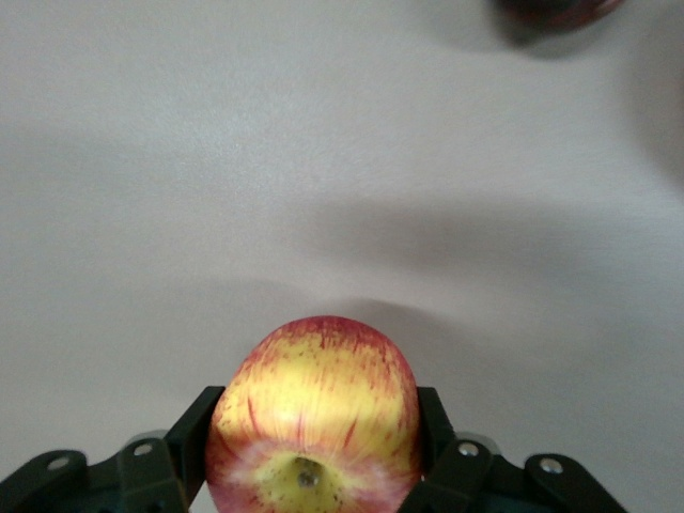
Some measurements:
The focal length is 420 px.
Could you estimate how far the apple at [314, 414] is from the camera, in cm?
10.9

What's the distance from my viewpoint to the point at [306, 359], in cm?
11.9

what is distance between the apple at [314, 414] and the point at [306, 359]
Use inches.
0.6

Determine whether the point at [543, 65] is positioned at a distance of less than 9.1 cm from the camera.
no

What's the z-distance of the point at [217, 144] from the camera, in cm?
20.5

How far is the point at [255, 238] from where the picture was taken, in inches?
8.3

